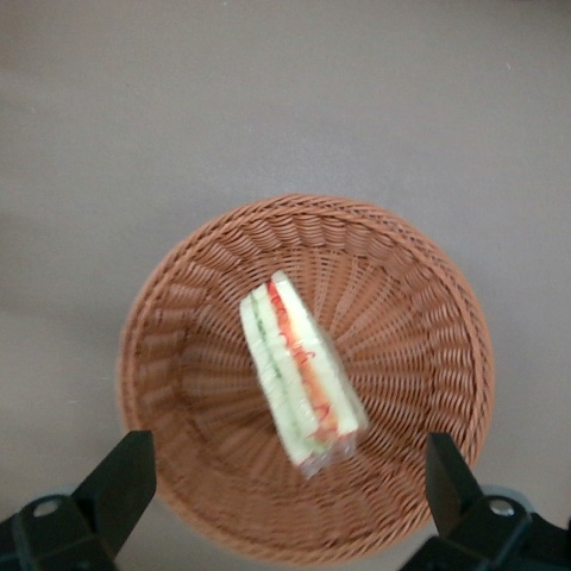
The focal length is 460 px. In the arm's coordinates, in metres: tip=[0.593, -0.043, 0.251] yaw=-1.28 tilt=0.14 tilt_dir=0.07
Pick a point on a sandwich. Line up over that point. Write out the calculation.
Sandwich: at (299, 375)
Going straight down, the gripper lands at: (302, 362)
Gap right in the image ≈ -0.002 m
Gap up in the image ≈ -0.008 m
Image right, in the arm's axes = (cos(yaw), sin(yaw)) = (cos(-1.28), sin(-1.28)) = (0.287, -0.958)
Image up, in the arm's axes = (-sin(yaw), cos(yaw)) = (0.958, 0.287)
Move = gap right * image right + gap up * image up = -0.002 * (0.287, -0.958) + (-0.008) * (0.958, 0.287) = (-0.008, 0.000) m
New position = tip + move = (0.593, -0.043) + (-0.008, 0.000) = (0.585, -0.043) m
Distance to move = sqrt((-0.008)^2 + 0.000^2) = 0.008 m
Lined up already (within 0.02 m)? 0.008 < 0.02, so yes
